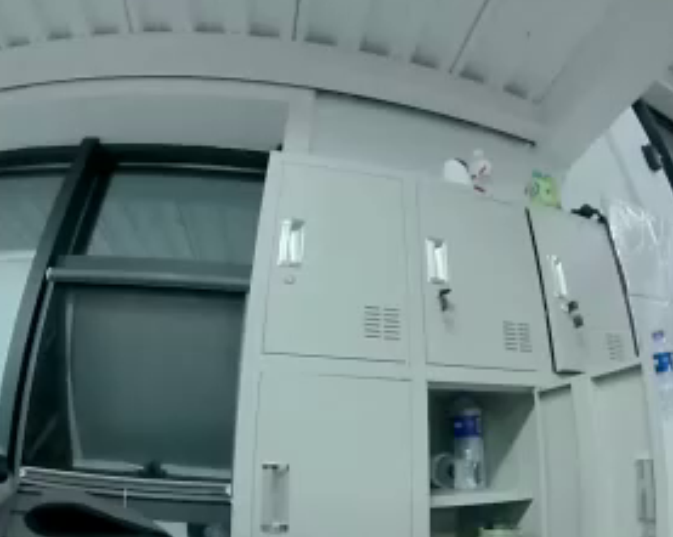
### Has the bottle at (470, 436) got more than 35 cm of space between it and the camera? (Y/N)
Y

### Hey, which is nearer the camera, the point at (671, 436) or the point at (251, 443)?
the point at (251, 443)

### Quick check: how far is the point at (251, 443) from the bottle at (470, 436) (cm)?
46.9 cm

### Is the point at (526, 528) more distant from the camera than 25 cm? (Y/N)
Y

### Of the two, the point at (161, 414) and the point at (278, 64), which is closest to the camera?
the point at (161, 414)

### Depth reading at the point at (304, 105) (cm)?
151.6 cm

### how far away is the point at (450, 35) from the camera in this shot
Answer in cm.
147.0 cm

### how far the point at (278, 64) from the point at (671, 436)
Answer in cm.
183.8 cm

